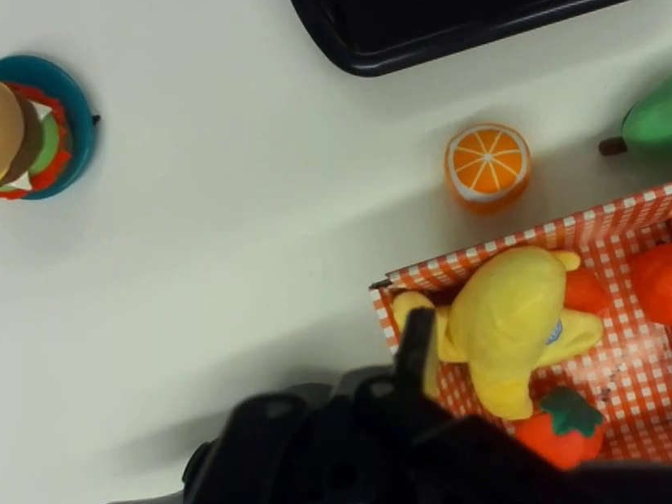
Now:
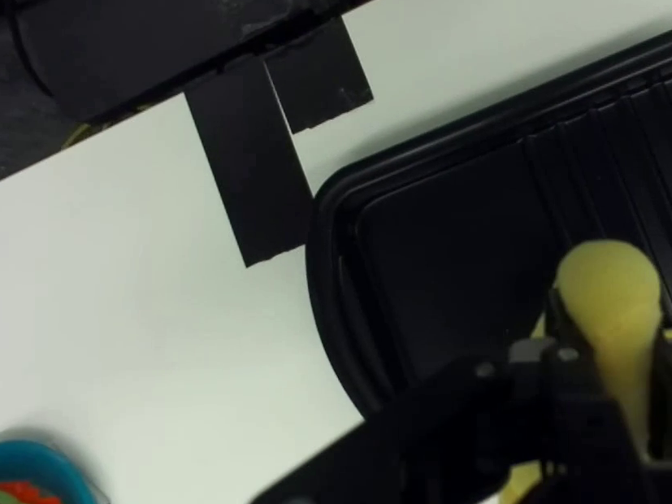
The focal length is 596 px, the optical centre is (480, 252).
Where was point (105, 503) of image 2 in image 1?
[96, 114]
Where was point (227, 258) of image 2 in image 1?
out of view
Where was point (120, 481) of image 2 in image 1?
[109, 102]
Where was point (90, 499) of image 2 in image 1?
[84, 106]
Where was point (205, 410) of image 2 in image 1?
[182, 45]
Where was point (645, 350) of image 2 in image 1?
on the gripper
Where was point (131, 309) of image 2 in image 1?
out of view
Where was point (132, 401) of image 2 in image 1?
[121, 35]
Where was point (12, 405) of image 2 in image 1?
[18, 34]
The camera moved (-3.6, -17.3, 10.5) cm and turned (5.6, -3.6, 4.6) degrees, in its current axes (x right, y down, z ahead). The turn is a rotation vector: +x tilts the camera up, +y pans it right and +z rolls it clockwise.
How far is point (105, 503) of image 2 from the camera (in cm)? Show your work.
Same point in image 1: (96, 114)
Lens distortion: small
With the camera's turn undone = (96, 114) rotated by (-5.6, 3.6, -4.6) degrees = (145, 206)
Shift in y = 206 − 503 = -297 px
Pixels from centre = 206 − 252 = -46 px
Depth = (focal length × move down − pixels from centre × move ahead) ÷ shift = (596 × (-17.3) − (-46) × 10.5) ÷ (-297) = (-10310.8 − (-483)) ÷ (-297) = -9827.8 ÷ (-297) = 33.1 cm
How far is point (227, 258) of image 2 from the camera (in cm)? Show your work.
Same point in image 1: out of view, so can't triangulate
Depth by eye ≈ 33.0 cm
